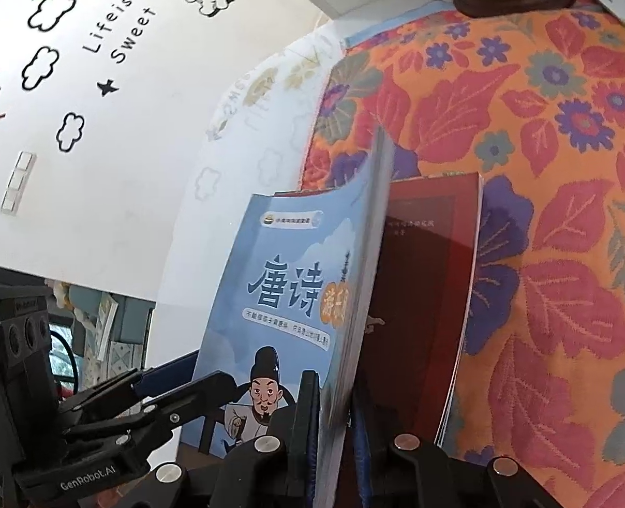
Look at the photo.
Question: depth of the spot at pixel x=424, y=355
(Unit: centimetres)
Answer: about 13.4 centimetres

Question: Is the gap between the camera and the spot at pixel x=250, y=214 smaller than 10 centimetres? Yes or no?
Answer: no

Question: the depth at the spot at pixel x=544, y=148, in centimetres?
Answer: about 14.3 centimetres

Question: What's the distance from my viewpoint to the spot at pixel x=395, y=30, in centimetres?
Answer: about 28.2 centimetres

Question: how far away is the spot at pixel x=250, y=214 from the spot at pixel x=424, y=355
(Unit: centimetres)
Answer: about 15.6 centimetres

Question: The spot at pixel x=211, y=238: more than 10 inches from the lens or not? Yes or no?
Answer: yes

